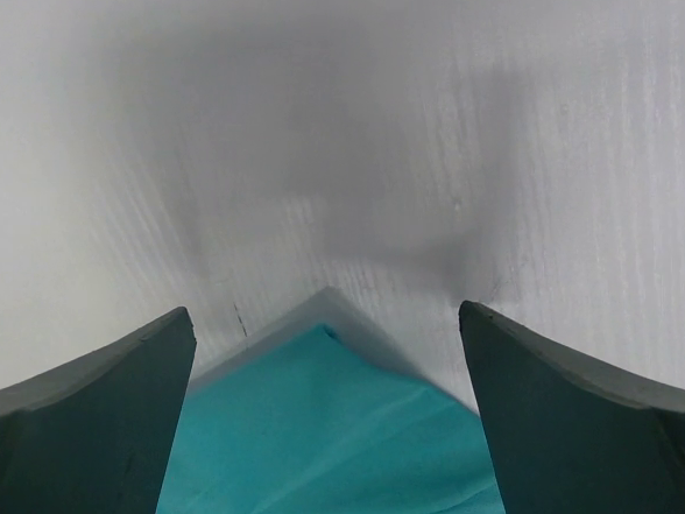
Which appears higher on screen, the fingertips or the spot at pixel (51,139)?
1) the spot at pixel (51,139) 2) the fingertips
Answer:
1
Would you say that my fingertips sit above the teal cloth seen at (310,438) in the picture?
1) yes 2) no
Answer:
1
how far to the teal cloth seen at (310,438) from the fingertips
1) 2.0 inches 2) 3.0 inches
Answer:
2
